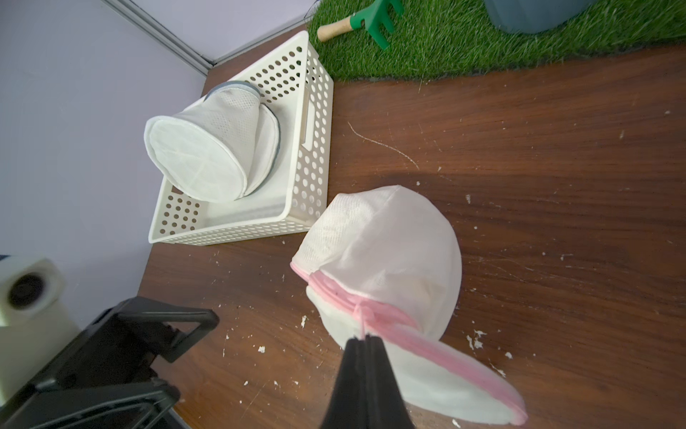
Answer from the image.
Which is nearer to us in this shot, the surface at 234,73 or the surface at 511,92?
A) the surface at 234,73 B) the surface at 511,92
B
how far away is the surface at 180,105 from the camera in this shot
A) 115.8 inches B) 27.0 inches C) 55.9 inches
B
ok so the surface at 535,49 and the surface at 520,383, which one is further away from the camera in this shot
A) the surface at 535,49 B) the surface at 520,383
A
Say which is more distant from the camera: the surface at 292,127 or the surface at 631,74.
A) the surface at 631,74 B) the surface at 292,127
B
